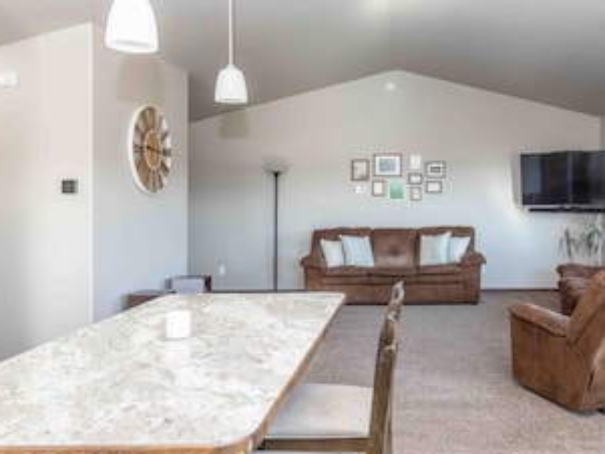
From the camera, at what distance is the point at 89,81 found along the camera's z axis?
15.2 feet

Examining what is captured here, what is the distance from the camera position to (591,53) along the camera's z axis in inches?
195

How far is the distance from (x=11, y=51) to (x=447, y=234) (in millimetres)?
4981

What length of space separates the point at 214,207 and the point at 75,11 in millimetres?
4347

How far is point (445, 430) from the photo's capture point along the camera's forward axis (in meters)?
3.14

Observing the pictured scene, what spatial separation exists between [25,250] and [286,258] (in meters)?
3.94

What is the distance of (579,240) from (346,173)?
325 cm

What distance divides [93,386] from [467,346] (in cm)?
400

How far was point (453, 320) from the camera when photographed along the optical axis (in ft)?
19.8

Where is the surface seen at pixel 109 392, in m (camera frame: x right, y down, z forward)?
(-0.41, 0.36, 1.43)

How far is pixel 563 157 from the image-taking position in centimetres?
707

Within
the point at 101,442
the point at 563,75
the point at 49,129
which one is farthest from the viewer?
the point at 563,75

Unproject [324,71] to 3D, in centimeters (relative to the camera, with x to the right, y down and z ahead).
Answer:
(30, -187, 717)

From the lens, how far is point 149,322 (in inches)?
88.4

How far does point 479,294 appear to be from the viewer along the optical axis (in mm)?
7024

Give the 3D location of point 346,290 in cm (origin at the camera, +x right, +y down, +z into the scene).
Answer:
(56, 74, 712)

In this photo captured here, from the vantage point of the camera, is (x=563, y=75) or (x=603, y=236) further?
(x=603, y=236)

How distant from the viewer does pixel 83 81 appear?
15.2ft

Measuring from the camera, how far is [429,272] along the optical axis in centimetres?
694

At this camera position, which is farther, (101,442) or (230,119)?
(230,119)

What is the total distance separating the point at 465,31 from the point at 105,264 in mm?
3667

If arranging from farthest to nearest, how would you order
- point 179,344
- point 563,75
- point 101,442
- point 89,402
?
point 563,75 > point 179,344 > point 89,402 > point 101,442

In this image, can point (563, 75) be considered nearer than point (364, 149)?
Yes
